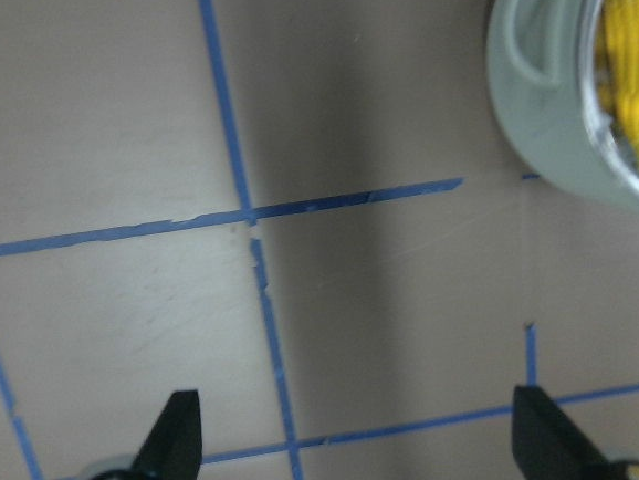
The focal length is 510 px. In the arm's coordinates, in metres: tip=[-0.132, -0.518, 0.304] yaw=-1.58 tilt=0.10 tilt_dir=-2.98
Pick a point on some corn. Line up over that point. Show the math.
Corn: at (632, 14)
Where the gripper would land: (322, 209)
Gap right in the image ≈ 0.195 m
Gap up in the image ≈ 0.142 m
Image right, in the arm's axes = (cos(yaw), sin(yaw)) = (cos(-1.58), sin(-1.58)) = (-0.009, -1.000)
Image up, in the arm's axes = (-sin(yaw), cos(yaw)) = (1.000, -0.009)
Move = gap right * image right + gap up * image up = 0.195 * (-0.009, -1.000) + 0.142 * (1.000, -0.009) = (0.140, -0.196) m
New position = tip + move = (-0.132, -0.518) + (0.140, -0.196) = (0.008, -0.714) m
Length of the move = sqrt(0.140^2 + (-0.196)^2) = 0.241 m
Already lined up (within 0.02 m)? 0.241 >= 0.02, so no
